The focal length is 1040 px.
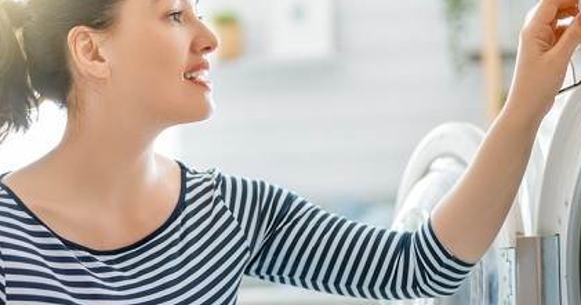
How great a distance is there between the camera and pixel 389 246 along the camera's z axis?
4.57ft

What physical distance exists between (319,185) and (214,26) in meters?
0.76

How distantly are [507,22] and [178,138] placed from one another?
1.38 metres

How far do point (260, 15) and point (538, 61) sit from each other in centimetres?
306

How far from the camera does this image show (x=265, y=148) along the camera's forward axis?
4.18 metres

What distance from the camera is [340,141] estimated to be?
4.13 meters

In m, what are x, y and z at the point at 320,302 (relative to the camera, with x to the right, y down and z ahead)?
(0.09, 0.44, 3.05)

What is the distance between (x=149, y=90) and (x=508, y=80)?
288 centimetres

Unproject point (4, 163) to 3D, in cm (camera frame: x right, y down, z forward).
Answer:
(-124, 5, 446)

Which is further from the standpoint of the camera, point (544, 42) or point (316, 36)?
point (316, 36)

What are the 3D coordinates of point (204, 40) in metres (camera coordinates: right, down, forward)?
(-0.11, -0.15, 1.35)

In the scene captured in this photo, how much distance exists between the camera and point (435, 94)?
4.06 m

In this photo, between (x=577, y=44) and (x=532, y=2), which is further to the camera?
(x=532, y=2)

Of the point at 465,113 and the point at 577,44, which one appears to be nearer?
the point at 577,44

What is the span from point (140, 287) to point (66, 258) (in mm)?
96

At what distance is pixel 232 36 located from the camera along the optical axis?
4.10m

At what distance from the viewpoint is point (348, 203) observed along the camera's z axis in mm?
3786

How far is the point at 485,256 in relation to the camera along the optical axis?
1452 mm

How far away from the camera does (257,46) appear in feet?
13.8

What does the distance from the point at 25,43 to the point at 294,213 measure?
1.42 ft

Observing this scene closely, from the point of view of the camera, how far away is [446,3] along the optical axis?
13.1ft
